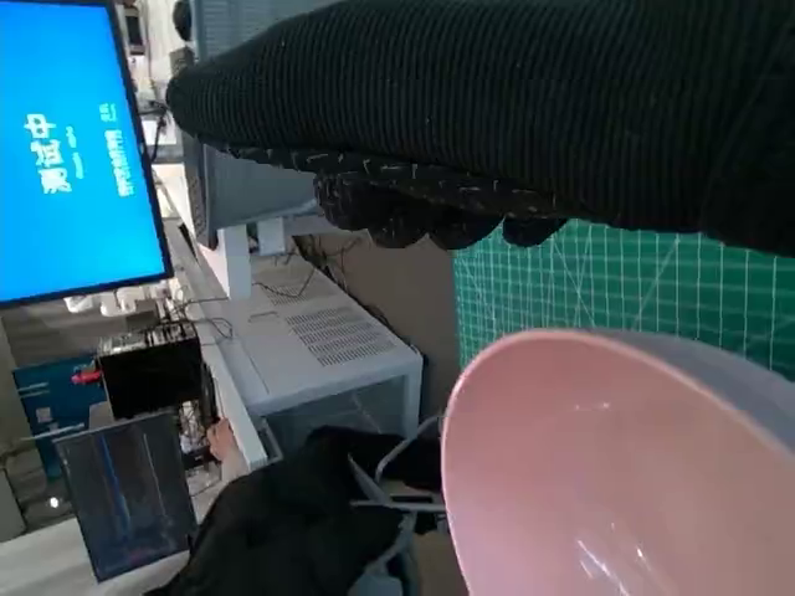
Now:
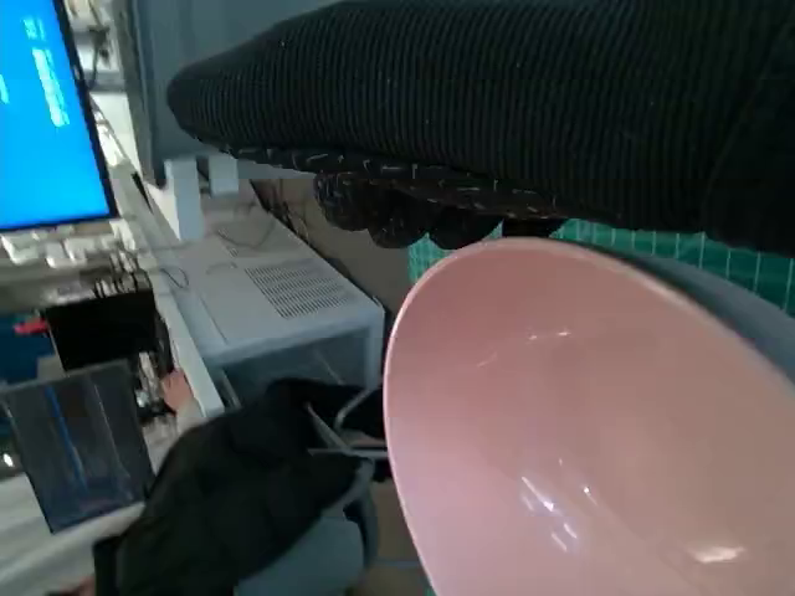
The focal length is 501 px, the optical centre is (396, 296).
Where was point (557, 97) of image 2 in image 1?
on the gripper
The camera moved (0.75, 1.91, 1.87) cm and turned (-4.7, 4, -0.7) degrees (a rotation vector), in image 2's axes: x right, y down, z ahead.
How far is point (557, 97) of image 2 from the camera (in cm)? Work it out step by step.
Match in image 1: it moves with the camera, so can't triangulate
Estimated depth ≈ 5.6 cm
